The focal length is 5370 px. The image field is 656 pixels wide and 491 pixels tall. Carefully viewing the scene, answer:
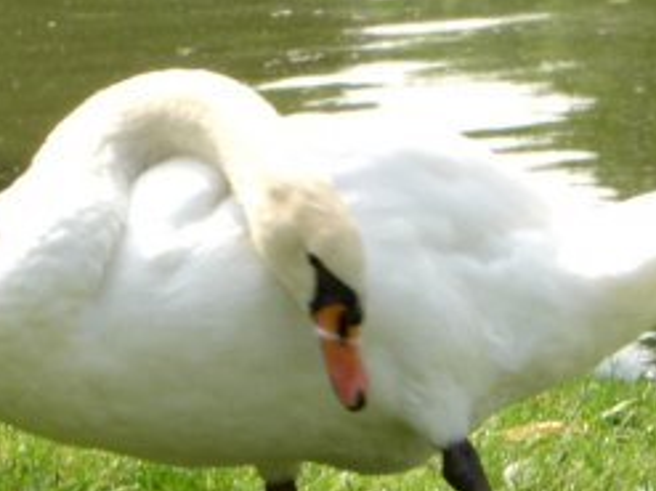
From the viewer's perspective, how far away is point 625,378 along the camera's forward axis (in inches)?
586

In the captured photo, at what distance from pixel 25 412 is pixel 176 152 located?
0.78 m

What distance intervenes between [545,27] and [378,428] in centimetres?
1518

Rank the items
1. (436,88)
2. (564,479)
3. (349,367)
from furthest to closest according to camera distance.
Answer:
1. (436,88)
2. (564,479)
3. (349,367)

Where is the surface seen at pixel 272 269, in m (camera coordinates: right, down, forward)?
(-0.10, 0.04, 9.59)

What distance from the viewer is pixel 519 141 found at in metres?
21.1

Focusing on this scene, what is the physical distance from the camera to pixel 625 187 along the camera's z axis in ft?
64.9

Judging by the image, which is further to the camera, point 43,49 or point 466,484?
point 43,49

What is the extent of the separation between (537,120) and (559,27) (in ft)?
11.6

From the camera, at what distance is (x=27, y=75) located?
77.8 feet

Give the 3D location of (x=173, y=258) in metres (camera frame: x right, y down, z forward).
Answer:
(-0.28, 0.02, 9.72)

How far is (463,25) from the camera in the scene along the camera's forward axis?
25420mm

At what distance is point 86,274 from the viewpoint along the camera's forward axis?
9.59m

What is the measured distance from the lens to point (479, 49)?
2439 centimetres

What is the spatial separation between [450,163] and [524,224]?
0.22m

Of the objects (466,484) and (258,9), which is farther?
(258,9)

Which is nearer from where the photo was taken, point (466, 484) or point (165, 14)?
point (466, 484)

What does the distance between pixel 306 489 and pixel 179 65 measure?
11.2 metres

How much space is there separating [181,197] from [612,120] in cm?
1171

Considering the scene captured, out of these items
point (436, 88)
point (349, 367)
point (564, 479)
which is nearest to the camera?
point (349, 367)

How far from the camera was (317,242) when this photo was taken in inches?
370

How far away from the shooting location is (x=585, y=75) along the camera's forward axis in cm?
2332

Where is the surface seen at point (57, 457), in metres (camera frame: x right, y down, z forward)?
(-0.64, 0.50, 12.62)
